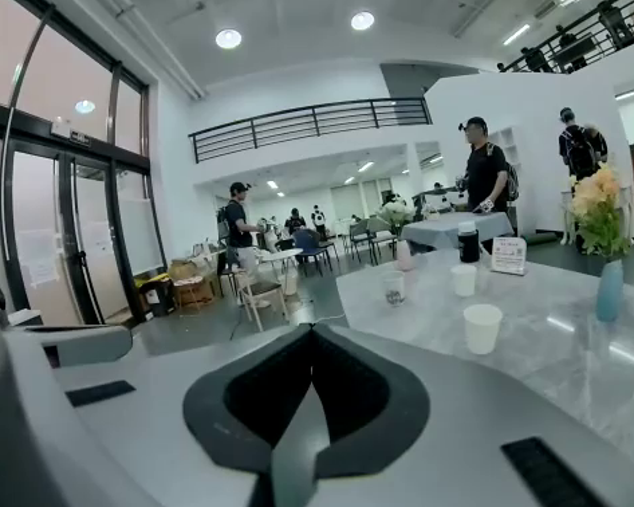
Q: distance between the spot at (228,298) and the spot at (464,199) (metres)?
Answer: Estimated: 4.889 m.
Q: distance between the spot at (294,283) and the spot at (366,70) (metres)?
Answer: Estimated: 5.464 m.
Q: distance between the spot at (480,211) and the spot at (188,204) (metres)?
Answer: Estimated: 4.912 m.
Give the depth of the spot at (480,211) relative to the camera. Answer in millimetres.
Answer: Estimated at 1497 mm.
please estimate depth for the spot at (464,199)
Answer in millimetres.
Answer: I'd estimate 3532 mm.
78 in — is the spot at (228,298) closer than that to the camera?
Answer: Nope
